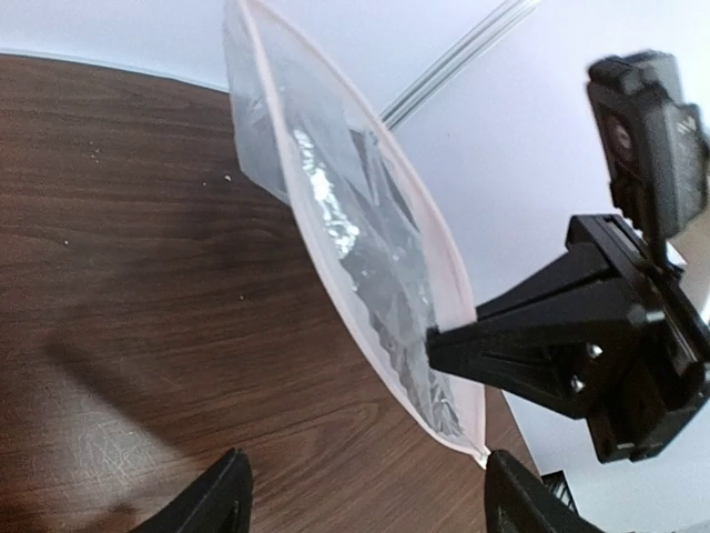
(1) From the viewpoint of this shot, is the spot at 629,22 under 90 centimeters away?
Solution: yep
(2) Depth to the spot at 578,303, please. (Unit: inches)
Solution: I'd estimate 4.6 inches.
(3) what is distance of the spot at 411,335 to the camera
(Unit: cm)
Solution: It's 14.4 centimeters away.
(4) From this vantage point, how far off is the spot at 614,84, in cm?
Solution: Depth: 7.8 centimeters.
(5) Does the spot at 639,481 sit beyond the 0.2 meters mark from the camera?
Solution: yep
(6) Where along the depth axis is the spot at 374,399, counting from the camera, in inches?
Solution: Maybe 13.4 inches.
